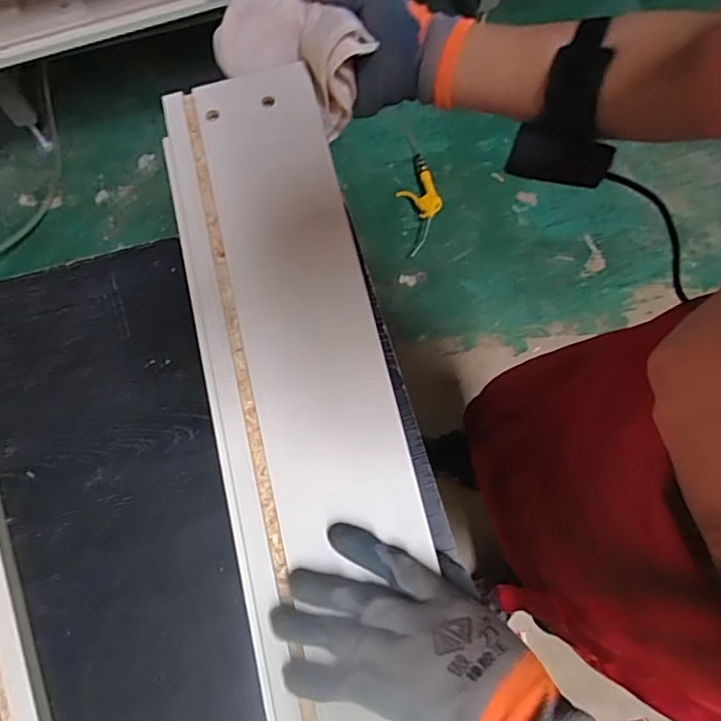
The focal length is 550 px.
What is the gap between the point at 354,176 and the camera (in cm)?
143.6

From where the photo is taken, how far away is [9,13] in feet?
3.138

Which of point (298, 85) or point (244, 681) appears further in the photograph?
point (298, 85)

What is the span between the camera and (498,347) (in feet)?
4.339

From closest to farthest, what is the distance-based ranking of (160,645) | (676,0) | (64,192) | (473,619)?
(473,619) < (160,645) < (64,192) < (676,0)

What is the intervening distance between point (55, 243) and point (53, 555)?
3.831ft

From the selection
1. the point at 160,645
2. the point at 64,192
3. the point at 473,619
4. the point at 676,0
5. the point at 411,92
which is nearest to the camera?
the point at 473,619

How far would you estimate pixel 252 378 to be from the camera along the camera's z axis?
418 mm

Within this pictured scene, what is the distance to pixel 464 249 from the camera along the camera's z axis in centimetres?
140.2

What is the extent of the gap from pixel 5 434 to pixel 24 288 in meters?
0.126

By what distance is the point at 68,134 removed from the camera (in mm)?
1413

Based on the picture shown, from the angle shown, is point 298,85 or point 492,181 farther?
point 492,181

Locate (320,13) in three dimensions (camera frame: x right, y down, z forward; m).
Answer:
(-0.034, -0.285, 0.460)

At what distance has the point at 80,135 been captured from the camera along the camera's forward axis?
1.418 metres

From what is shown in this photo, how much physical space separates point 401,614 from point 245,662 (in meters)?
0.143

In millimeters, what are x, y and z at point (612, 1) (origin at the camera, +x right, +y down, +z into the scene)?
(745, -1064, 1731)

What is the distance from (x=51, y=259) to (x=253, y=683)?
4.159 ft

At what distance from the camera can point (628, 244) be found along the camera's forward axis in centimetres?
142.4

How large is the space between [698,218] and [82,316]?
5.038 feet

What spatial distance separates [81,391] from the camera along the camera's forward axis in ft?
1.439

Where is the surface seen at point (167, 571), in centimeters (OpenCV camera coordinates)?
(-14.6, 16.0, 40.1)

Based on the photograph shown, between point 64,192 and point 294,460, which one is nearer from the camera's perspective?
point 294,460

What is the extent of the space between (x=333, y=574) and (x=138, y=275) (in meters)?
0.298
